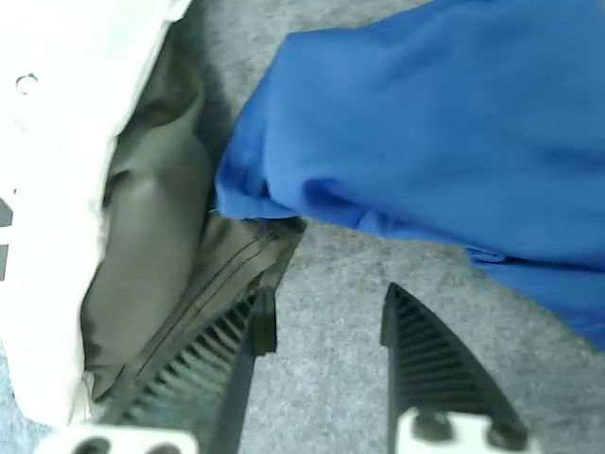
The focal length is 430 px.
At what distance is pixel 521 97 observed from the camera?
0.205 m

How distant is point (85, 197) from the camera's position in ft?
0.603

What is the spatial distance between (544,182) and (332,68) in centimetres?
11.4

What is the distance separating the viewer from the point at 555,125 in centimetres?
20.6

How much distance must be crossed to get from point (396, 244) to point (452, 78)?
89mm

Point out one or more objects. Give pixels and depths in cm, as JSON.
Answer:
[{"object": "olive-brown shirt", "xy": [161, 246], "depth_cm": 20.3}, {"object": "white garment", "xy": [57, 188], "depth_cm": 18.9}]

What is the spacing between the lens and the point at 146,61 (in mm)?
190

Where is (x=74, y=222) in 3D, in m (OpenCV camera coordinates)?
(-0.094, 0.000, 0.186)

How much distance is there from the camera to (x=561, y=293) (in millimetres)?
210

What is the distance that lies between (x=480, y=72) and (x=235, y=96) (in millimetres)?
125

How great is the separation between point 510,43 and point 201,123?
16.1cm

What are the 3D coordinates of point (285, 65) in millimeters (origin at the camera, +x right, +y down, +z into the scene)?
(-4, -75, 205)

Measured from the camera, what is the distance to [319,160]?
0.197 m

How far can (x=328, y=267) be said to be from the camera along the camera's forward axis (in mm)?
245

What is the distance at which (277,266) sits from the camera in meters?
0.246
